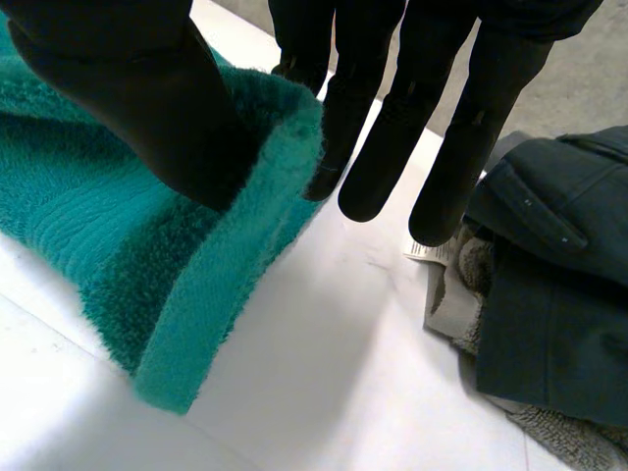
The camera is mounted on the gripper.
Prompt: depth from camera for pixel (265, 333)
Response: about 19.0 cm

Prompt: What's the length of the vector from pixel (71, 186) to pixel (501, 456)?
Response: about 24.9 cm

Prompt: Which lies at a shorter distance from the camera: pixel (71, 186) or pixel (501, 456)?
Response: pixel (71, 186)

Prompt: Along the viewing direction, how far away is pixel (474, 215)?
Response: about 22.5 cm

Prompt: depth of pixel (22, 223)
Response: about 16.4 cm

